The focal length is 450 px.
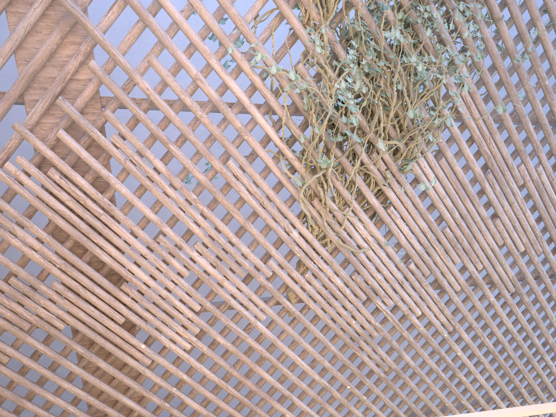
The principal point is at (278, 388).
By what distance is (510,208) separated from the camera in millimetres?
2239

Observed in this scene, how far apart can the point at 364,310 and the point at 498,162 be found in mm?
936

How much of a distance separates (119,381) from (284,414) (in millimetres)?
805

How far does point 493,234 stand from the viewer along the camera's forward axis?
2268mm

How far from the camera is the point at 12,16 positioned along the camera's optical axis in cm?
143

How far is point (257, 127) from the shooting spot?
2997 millimetres

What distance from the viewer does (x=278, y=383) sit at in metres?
2.18

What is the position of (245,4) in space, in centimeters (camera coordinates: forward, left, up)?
(272, 20, 234)

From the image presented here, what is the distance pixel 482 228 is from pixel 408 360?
0.74m

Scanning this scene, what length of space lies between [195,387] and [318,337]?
632mm

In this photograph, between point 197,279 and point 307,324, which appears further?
point 307,324

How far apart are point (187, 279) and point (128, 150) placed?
1.70 m

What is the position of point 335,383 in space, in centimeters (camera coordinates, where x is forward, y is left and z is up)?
(392, -51, 4)

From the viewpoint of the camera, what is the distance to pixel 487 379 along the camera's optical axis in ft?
8.97

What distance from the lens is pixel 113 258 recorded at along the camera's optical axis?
1.77m

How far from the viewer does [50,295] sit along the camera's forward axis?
5.54 feet

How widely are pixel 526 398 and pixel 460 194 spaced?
4.61 feet

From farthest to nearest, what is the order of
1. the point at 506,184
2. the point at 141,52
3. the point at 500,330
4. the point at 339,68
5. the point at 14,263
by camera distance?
the point at 500,330, the point at 141,52, the point at 506,184, the point at 339,68, the point at 14,263

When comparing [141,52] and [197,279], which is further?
[141,52]

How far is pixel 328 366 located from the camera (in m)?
2.23

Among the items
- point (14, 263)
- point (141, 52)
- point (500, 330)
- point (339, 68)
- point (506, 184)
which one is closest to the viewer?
point (14, 263)

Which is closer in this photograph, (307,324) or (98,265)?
(98,265)

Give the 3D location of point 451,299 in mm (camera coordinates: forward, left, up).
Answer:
(2350, -913, 467)
